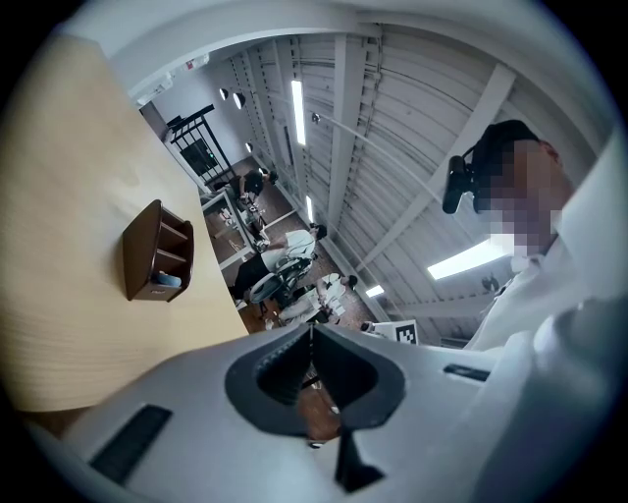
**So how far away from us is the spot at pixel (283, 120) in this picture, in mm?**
Roughly 3129 millimetres.

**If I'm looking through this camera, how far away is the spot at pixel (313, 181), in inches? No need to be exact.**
Roughly 170 inches.

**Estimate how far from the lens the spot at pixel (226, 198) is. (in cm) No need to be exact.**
Roughly 183 centimetres.

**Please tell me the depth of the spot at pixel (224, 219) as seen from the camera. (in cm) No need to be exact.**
Roughly 355 centimetres.

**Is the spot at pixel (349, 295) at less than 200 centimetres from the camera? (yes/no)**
No.

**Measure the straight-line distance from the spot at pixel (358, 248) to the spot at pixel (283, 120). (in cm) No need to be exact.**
Roughly 421 centimetres.

